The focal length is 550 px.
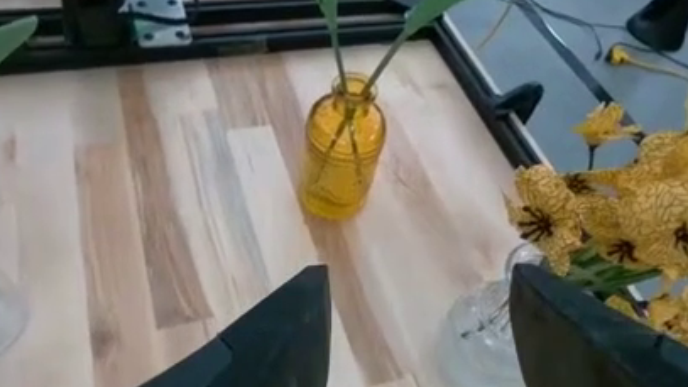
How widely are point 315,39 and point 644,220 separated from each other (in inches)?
20.28

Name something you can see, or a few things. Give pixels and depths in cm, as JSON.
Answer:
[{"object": "yellow spray", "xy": [668, 220], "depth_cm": 16.3}]

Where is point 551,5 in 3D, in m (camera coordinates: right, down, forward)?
(0.975, -0.878, 2.494)

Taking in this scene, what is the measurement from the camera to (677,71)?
7.678 feet

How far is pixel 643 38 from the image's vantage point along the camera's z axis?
8.119 ft

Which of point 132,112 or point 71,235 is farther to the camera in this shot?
point 132,112

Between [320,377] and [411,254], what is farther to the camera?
[411,254]

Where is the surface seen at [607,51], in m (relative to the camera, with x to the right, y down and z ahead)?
(1.182, -0.635, 2.370)

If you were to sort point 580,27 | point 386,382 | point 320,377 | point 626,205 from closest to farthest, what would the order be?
point 320,377
point 626,205
point 386,382
point 580,27

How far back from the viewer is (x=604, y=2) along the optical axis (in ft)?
8.507

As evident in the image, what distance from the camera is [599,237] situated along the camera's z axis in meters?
0.171

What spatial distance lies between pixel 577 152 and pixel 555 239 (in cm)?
189.5

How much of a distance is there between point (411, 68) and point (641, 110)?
6.094 ft

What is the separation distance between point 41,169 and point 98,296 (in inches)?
5.44

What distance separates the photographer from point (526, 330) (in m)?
0.094

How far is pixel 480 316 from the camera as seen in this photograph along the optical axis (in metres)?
0.376

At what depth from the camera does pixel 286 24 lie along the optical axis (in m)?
0.630

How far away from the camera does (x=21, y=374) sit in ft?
1.222
